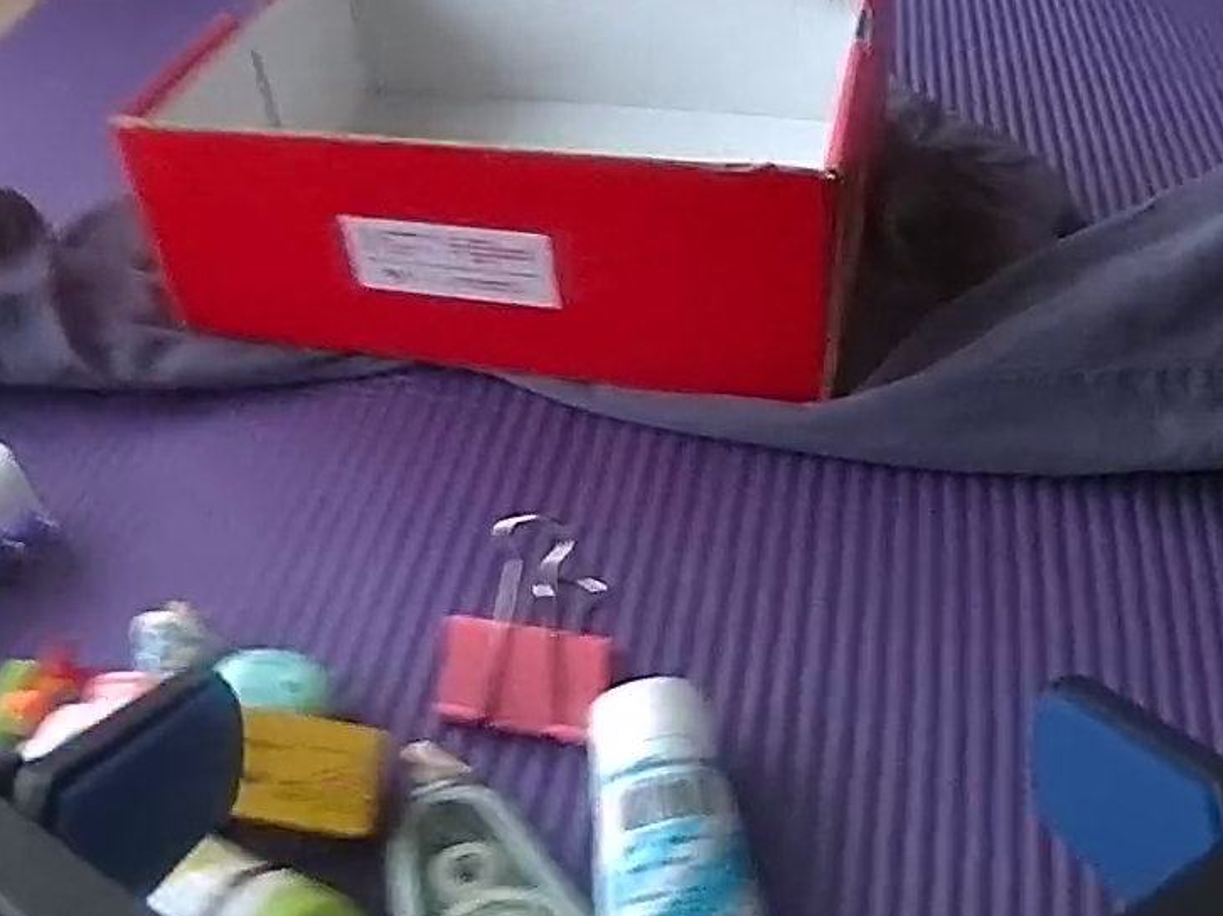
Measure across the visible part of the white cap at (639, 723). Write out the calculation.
True size ~ 3.5 cm
Edge pixels: (588, 730), (710, 714)
Apparent size = sqrt((710 - 588)**2 + (730 - 714)**2) = 123 px
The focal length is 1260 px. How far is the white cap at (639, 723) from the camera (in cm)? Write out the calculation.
Depth = focal length * true size / apparent size = 1260 * 3.5 / 123 = 35.9 cm
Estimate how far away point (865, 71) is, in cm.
47.8
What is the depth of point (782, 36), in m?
0.59
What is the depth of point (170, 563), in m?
0.44
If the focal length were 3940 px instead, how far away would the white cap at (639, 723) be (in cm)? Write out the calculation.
Depth = focal length * true size / apparent size = 3940 * 3.5 / 123 = 112.1 cm
